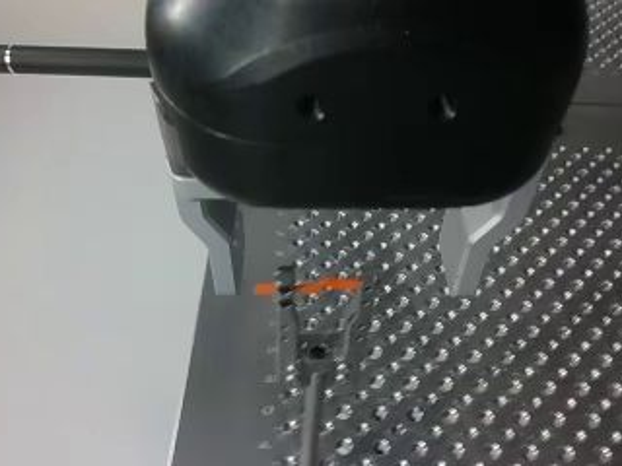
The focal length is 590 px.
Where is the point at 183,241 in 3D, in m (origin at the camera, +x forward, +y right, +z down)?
(0.445, -0.096, 0.007)

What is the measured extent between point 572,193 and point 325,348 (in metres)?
0.33

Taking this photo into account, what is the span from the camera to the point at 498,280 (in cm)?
40.5

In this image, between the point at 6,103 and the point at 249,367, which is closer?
the point at 249,367

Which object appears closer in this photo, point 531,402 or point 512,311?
point 531,402

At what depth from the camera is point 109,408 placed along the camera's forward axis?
0.34 metres

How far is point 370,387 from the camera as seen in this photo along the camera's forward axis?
1.130 feet

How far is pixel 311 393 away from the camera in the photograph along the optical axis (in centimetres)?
23.4

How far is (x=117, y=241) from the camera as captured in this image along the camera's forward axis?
17.49 inches

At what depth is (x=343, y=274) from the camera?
1.331ft

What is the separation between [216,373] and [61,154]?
11.32 inches

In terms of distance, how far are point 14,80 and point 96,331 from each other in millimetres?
364

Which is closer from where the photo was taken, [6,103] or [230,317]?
[230,317]

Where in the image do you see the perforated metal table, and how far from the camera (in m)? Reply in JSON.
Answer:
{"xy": [564, 369], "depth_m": 0.358}

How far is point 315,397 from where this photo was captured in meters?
0.23

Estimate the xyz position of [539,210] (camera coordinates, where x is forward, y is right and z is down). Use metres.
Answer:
(0.457, 0.175, -0.017)

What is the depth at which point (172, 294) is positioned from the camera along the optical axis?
405mm

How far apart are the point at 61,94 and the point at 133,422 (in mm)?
397
